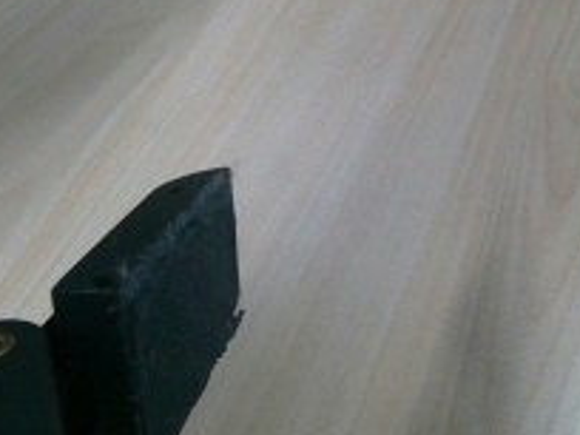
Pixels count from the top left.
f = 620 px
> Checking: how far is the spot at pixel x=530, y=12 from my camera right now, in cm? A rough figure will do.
About 24 cm
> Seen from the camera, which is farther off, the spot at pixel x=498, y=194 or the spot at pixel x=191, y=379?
The spot at pixel x=498, y=194
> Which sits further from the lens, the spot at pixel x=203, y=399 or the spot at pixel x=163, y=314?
The spot at pixel x=203, y=399
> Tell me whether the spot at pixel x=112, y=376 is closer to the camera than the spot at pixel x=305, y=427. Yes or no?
Yes
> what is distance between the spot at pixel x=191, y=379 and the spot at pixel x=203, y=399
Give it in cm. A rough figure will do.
About 9 cm
